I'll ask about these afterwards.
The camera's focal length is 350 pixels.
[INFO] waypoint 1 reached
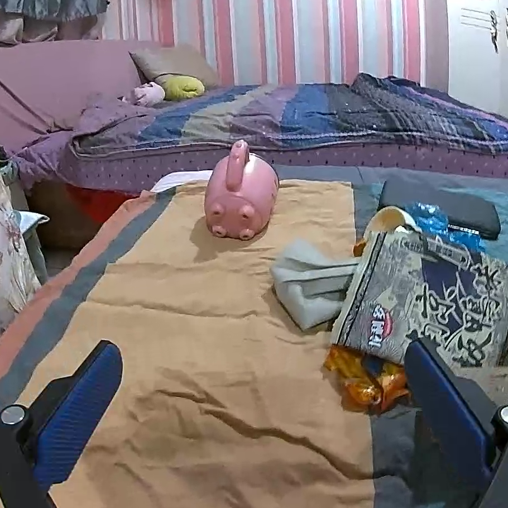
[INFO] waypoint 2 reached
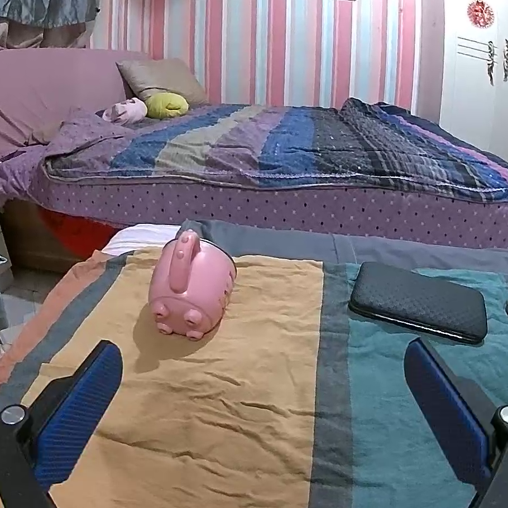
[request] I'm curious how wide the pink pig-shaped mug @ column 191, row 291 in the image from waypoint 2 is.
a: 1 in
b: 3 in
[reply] b: 3 in
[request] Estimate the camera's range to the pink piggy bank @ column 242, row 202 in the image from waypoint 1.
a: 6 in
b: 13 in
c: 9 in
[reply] b: 13 in
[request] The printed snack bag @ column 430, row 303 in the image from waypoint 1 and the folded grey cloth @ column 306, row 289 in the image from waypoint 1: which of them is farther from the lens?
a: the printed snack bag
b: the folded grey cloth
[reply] b: the folded grey cloth
